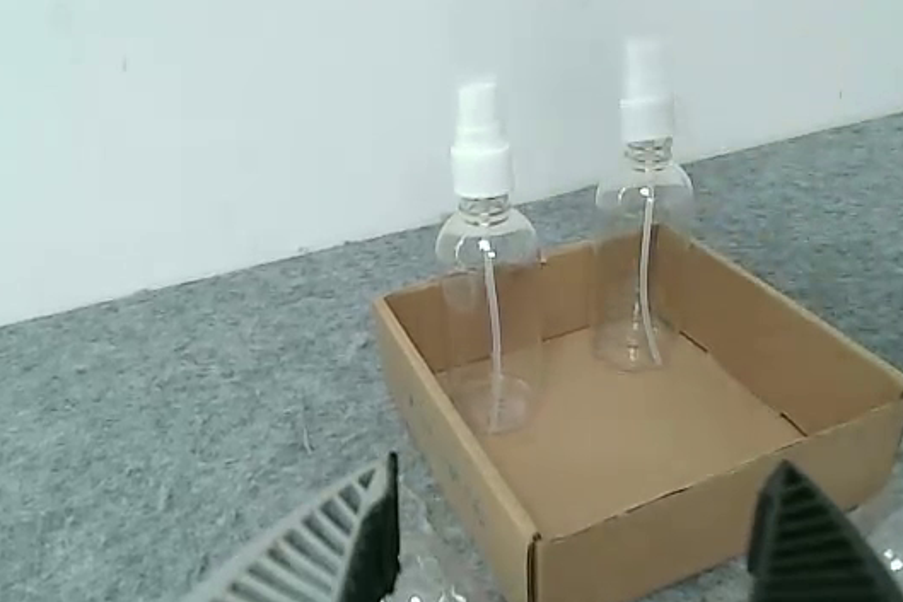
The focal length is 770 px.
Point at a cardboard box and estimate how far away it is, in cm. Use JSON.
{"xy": [712, 493], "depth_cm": 25.2}
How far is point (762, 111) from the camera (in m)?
0.59
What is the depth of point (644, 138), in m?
0.34
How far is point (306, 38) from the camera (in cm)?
43.2
